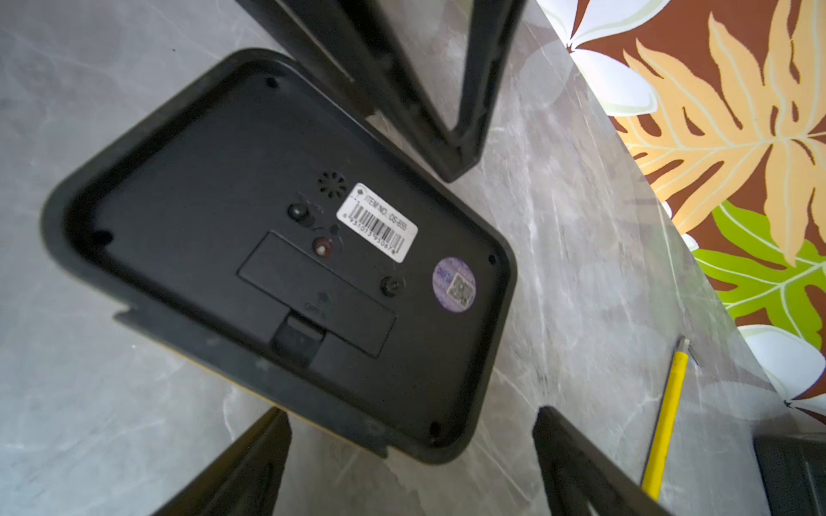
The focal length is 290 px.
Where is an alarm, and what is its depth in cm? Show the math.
Position in the image: (278, 250)
Edge pixels: (132, 128), (478, 416)
Span in the image = sqrt((478 - 132)^2 + (416 - 128)^2) = 450 px
Actual span ≈ 15.1 cm
Depth = focal length * actual span / span in the image = 290 * 15.1 / 450 = 9.7 cm
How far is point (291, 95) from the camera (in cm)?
11.7
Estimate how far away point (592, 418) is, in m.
0.197
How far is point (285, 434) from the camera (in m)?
0.092
